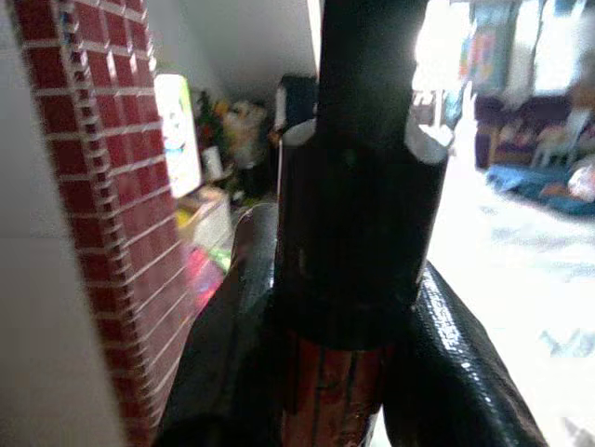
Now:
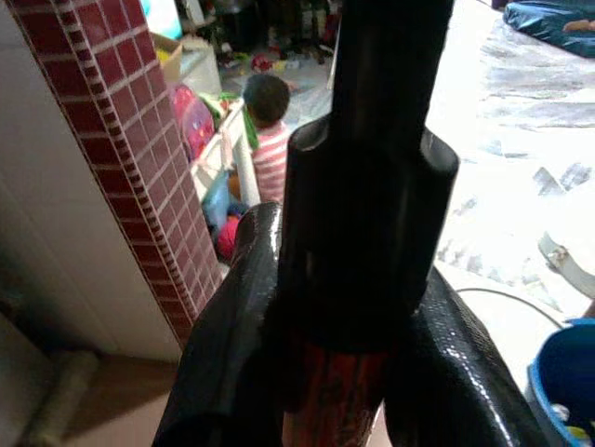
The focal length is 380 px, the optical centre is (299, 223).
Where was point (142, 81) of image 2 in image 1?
[164, 261]
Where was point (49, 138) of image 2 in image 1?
[68, 314]
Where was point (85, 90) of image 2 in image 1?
[112, 277]
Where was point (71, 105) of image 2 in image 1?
[96, 288]
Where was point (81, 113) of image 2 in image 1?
[104, 295]
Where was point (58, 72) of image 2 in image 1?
[91, 261]
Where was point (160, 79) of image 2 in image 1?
[180, 256]
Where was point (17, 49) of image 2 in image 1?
[61, 242]
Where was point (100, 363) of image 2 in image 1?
out of view
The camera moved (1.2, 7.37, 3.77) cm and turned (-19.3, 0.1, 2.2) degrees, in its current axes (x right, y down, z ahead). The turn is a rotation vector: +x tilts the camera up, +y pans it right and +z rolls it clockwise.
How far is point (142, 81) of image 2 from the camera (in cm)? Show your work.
Match in image 1: (164, 261)
Lens distortion: small
With the camera's turn undone = (164, 261) rotated by (19.3, -0.1, -2.2) degrees = (159, 137)
Shift in y = 137 − 81 = 56 px
Pixels from centre = 137 − 223 = -86 px
Depth = (focal length × move down − pixels from centre × move ahead) / shift = (380 × 7.37 − (-86) × 3.77) / 56 = (2800.6 − (-324.22)) / 56 = 3124.82 / 56 = 55.8 cm
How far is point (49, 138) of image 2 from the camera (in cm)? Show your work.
Match in image 1: (68, 314)
Lens distortion: small
With the camera's turn undone = (68, 314) rotated by (19.3, -0.1, -2.2) degrees = (74, 193)
Shift in y = 193 − 138 = 55 px
Pixels from centre = 193 − 223 = -30 px
Depth = (focal length × move down − pixels from centre × move ahead) / shift = (380 × 7.37 − (-30) × 3.77) / 55 = (2800.6 − (-113.1)) / 55 = 2913.7 / 55 = 53.0 cm
